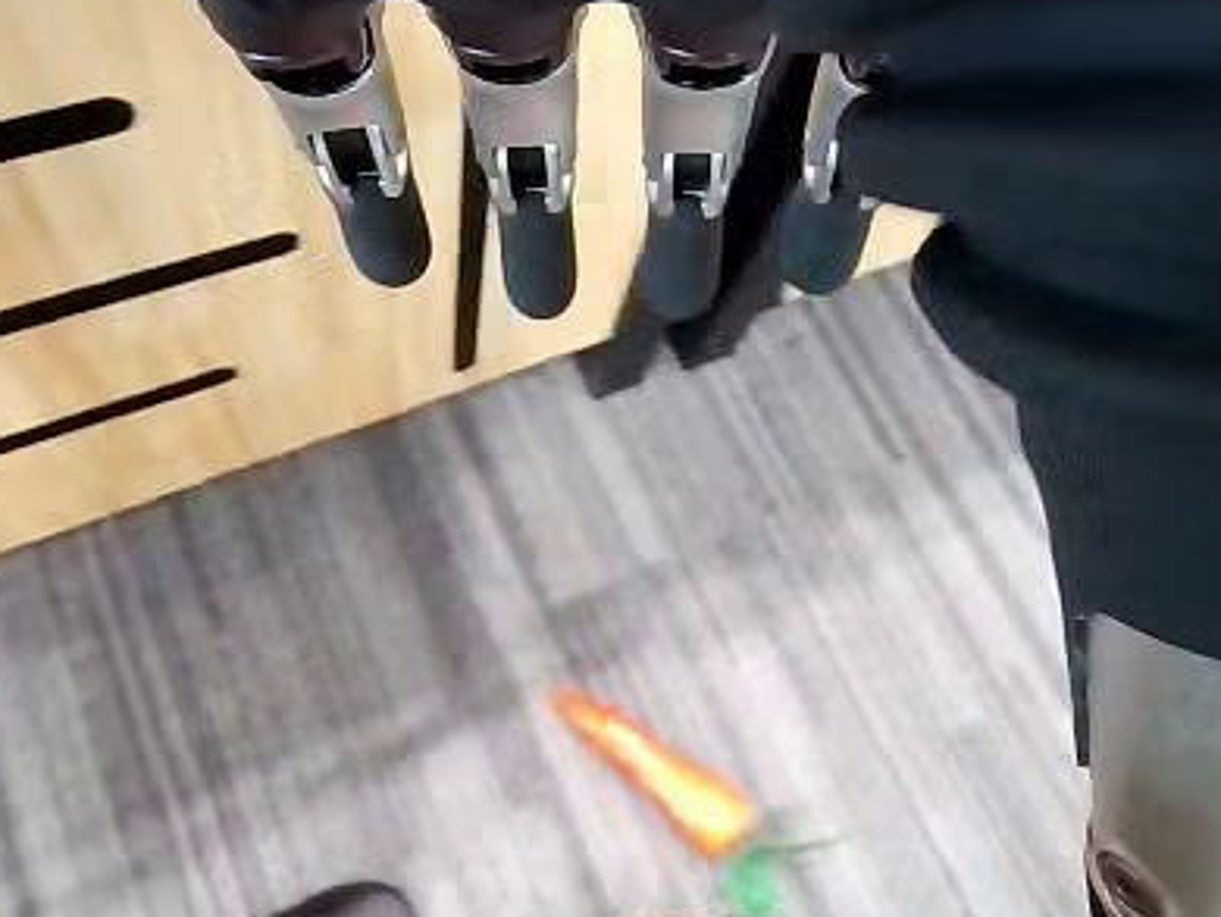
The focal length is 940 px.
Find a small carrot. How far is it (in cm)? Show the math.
Location: (709, 809)
Opposite edges: (587, 695), (742, 841)
Span in the image = sqrt((742 - 587)**2 + (841 - 695)**2) = 213 px
Real span ~ 14.2 cm
Distance from the camera = focal length * real span / span in the image = 940 * 14.2 / 213 = 62.7 cm
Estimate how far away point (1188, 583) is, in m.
0.073
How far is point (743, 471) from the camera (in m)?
0.726
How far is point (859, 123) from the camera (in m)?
0.072
